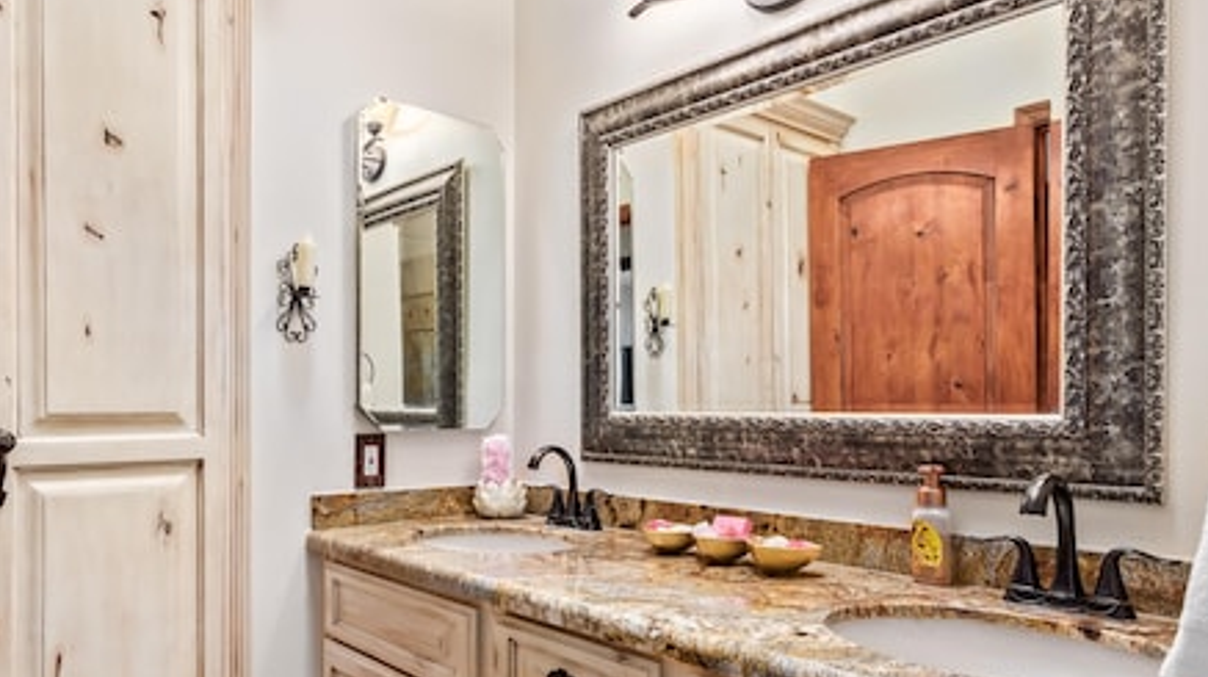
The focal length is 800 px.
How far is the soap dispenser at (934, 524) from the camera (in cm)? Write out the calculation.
Edge pixels: (931, 462), (931, 584)
Real span ≈ 19.1 cm
Span in pixels = 584 − 462 = 122 px
Depth = focal length × real span / span in pixels = 800 × 19.1 / 122 = 125.2 cm
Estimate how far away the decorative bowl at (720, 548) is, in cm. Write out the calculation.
Edge pixels: (693, 548), (746, 552)
Real span ≈ 9.5 cm
Span in pixels = √((746 − 693)² + (552 − 548)²) = 53 px
Depth = focal length × real span / span in pixels = 800 × 9.5 / 53 = 143.4 cm
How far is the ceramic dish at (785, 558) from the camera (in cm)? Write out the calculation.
Edge pixels: (748, 552), (821, 552)
Real span ≈ 12.0 cm
Span in pixels = 821 − 748 = 73 px
Depth = focal length × real span / span in pixels = 800 × 12.0 / 73 = 131.5 cm
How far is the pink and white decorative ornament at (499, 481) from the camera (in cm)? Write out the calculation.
Edge pixels: (500, 432), (499, 518)
Real span ≈ 21.3 cm
Span in pixels = √((500 − 499)² + (518 − 432)²) = 86 px
Depth = focal length × real span / span in pixels = 800 × 21.3 / 86 = 198.1 cm
